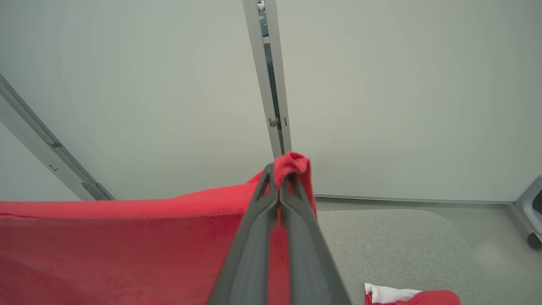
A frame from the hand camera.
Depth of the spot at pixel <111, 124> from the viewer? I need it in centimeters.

I'd say 84.7 centimeters.

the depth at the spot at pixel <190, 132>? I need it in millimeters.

It's roughly 841 millimeters from the lens.

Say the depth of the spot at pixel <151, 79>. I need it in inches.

It's about 28.2 inches away.

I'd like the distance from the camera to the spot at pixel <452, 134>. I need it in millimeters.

699 millimeters, roughly.

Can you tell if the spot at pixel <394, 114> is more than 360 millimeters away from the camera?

yes

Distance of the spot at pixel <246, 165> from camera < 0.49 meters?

no

